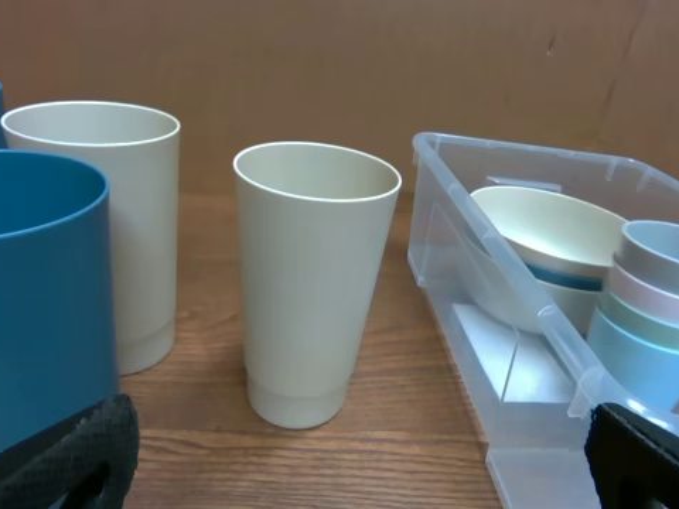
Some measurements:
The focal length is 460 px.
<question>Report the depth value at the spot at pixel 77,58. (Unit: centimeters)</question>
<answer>Approx. 52.7 cm.</answer>
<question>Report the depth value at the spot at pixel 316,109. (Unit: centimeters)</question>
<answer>Approx. 56.2 cm.</answer>
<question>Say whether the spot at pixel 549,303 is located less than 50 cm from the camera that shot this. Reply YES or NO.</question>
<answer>YES.</answer>
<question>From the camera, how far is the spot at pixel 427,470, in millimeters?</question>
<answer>Approx. 283 mm.</answer>
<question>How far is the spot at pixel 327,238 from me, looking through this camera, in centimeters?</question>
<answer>Approx. 22.1 cm.</answer>
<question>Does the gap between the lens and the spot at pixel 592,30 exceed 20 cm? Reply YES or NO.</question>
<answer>YES.</answer>
